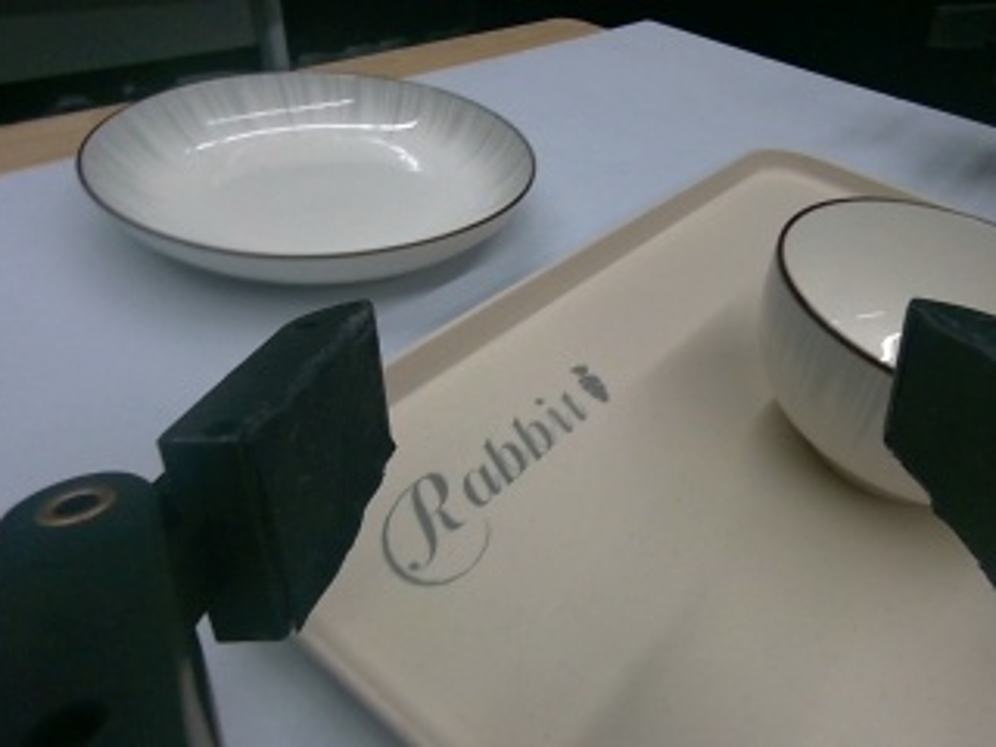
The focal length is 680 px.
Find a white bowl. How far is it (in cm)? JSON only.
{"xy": [291, 178], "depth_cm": 31.4}
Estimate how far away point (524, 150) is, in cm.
31.4
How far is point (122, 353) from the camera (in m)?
0.222
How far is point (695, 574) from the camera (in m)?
0.186
